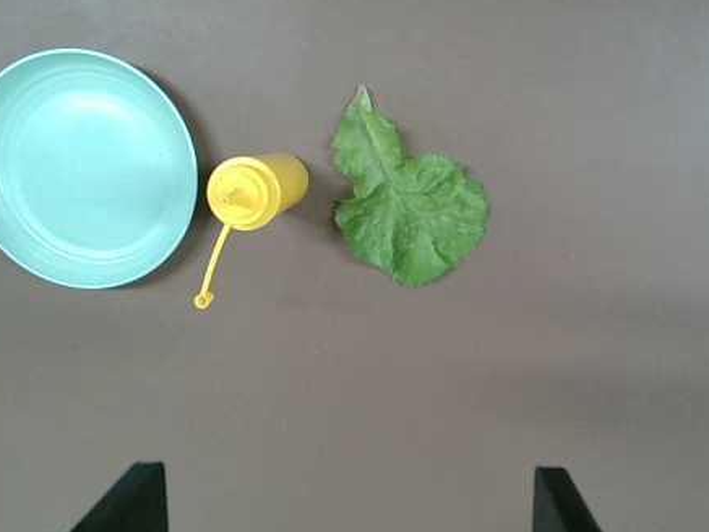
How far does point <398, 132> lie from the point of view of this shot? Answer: 52.7 centimetres
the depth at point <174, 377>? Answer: 59.5 centimetres
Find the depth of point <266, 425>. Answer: 59.7 centimetres
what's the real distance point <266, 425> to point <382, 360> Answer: 12.7 centimetres
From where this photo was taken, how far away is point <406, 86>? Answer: 51.9 centimetres
